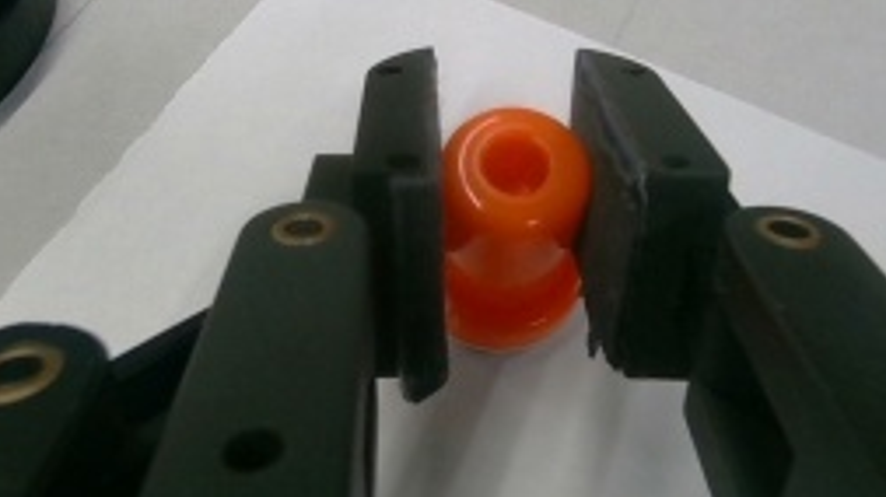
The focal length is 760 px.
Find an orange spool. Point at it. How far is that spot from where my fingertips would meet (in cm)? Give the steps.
Where the fingertips would meet: pixel (485, 159), depth ≈ 10.8 cm
Orange spool: pixel (516, 166), depth ≈ 10.1 cm
Forward = object depth - fingertip depth = 10.1 - 10.8 = -0.7 cm
Right of the fingertips ≈ 0.4 cm
Down from the fingertips ≈ 0.1 cm
Distance = sqrt(forward^2 + right^2 + down^2) = sqrt((-0.7)^2 + 0.4^2 + 0.1^2) = 0.8 cm
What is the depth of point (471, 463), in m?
0.10
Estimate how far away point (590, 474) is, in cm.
10.3
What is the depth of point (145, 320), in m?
0.11
